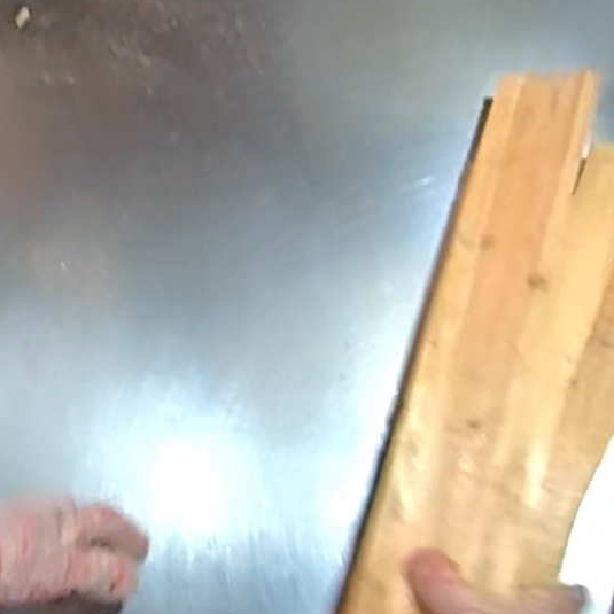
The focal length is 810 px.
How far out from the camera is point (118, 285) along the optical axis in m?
0.670

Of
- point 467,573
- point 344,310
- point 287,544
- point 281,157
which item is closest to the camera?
point 467,573

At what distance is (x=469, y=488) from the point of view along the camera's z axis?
0.546 m

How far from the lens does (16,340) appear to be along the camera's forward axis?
66.6 centimetres

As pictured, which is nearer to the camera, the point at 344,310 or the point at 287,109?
the point at 344,310

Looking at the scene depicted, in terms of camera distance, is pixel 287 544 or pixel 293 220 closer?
pixel 287 544

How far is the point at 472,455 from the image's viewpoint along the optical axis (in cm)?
55.9

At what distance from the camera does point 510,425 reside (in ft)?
1.857

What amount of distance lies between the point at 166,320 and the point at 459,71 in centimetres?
34.6

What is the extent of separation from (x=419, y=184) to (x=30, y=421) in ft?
1.238

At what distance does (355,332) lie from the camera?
0.633m

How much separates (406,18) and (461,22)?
5.1cm

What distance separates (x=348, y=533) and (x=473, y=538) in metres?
0.090

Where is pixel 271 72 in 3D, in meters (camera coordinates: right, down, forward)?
(-0.032, -0.210, 0.744)

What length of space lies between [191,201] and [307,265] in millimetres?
116

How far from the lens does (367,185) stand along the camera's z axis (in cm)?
69.6

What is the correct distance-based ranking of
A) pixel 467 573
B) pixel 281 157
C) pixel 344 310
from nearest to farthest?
pixel 467 573, pixel 344 310, pixel 281 157

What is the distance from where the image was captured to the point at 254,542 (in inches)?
22.78

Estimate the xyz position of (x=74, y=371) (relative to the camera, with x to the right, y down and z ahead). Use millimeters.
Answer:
(-190, 53, 651)

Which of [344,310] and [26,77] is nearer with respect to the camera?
[344,310]

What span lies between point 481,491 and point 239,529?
178 mm

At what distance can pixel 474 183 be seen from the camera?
2.194ft

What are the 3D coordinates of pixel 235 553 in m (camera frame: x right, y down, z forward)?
(-0.052, 0.181, 0.577)
